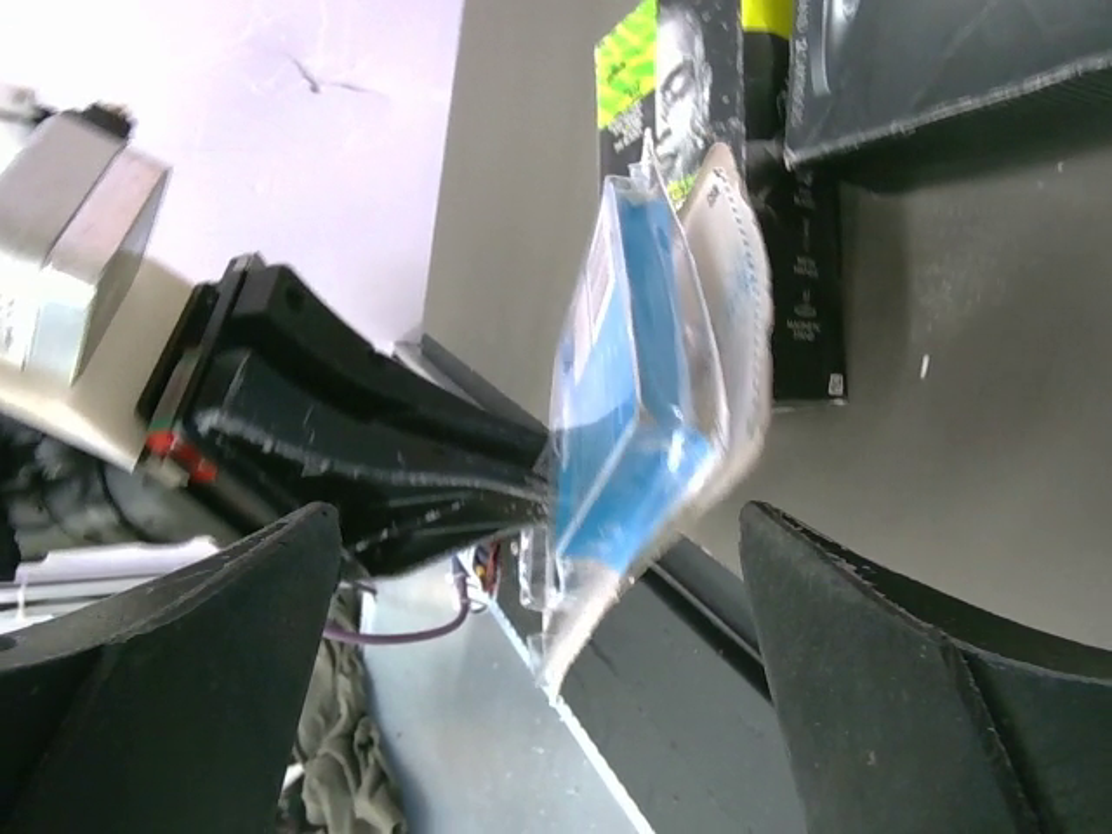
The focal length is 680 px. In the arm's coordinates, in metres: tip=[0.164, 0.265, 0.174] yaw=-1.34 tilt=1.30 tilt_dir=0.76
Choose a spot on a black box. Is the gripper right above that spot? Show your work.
Black box: pixel (913, 91)
Where the gripper would land: (640, 514)
Gap right in the picture ≈ 0.026 m
Gap up in the picture ≈ 0.119 m
Picture right, in the arm's axes = (cos(yaw), sin(yaw)) = (cos(-1.34), sin(-1.34)) = (0.229, -0.973)
Picture up, in the arm's axes = (-sin(yaw), cos(yaw)) = (0.973, 0.229)
Move = gap right · picture right + gap up · picture up = 0.026 · (0.229, -0.973) + 0.119 · (0.973, 0.229) = (0.122, 0.002) m
Goal = tip + move = (0.164, 0.265) + (0.122, 0.002) = (0.286, 0.267) m
Length of the move = √(0.122² + 0.002²) = 0.122 m
Lined up (within 0.02 m)? 0.122 ≥ 0.02, so no
